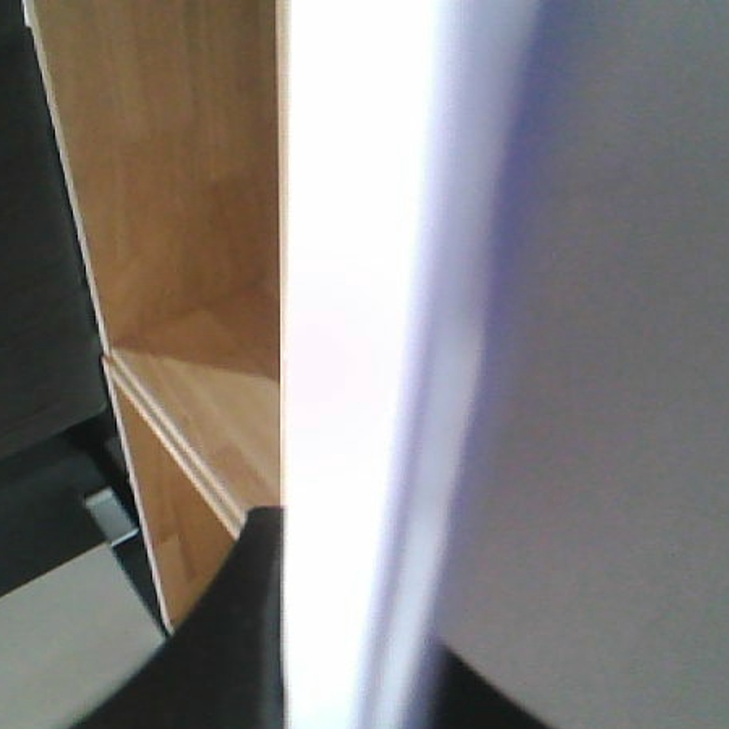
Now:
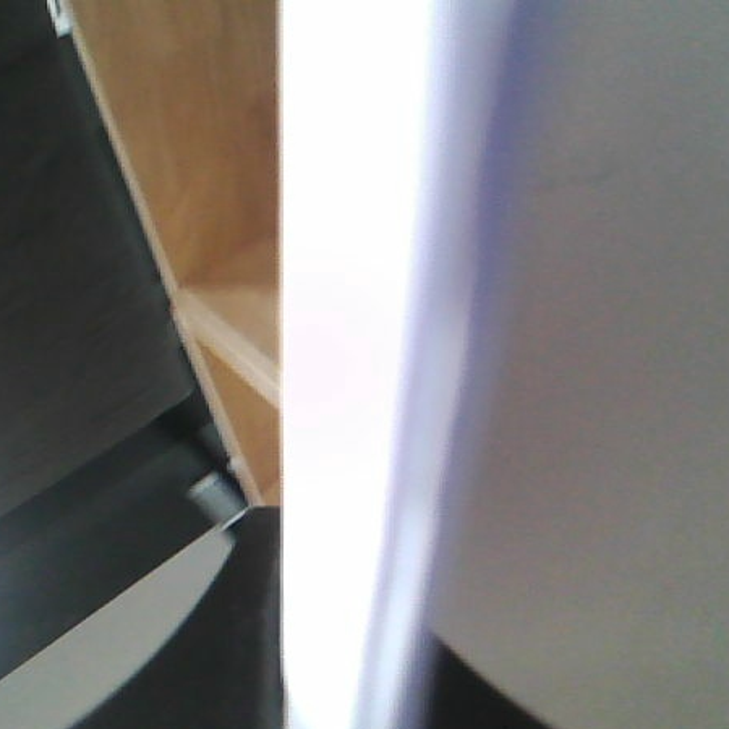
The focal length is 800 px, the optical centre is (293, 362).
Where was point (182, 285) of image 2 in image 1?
[115, 346]
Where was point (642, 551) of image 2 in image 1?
hidden
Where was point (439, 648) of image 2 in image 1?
on the gripper
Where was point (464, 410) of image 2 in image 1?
hidden
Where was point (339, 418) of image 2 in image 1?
moved
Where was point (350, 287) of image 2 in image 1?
moved
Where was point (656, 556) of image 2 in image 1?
out of view
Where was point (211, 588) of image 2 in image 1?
on the gripper
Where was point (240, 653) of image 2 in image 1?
on the gripper
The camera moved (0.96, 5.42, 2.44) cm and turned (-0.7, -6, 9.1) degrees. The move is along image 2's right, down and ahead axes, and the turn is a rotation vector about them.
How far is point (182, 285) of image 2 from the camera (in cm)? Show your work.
Same point in image 1: (115, 346)
Lens distortion: small
With the camera's turn undone = (115, 346) rotated by (0.7, 6, -9.1) degrees = (200, 358)
Parallax in y = 358 - 285 = 73 px
Pixels from centre = 358 - 362 = -4 px
Depth = (focal length × move down - pixels from centre × move ahead) / parallax = (800 × 5.42 - (-4) × 2.44) / 73 = (4336 - (-9.76)) / 73 = 4345.76 / 73 = 59.5 cm
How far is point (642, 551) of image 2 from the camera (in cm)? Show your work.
Same point in image 1: hidden, so can't triangulate
Depth ≈ 26.3 cm
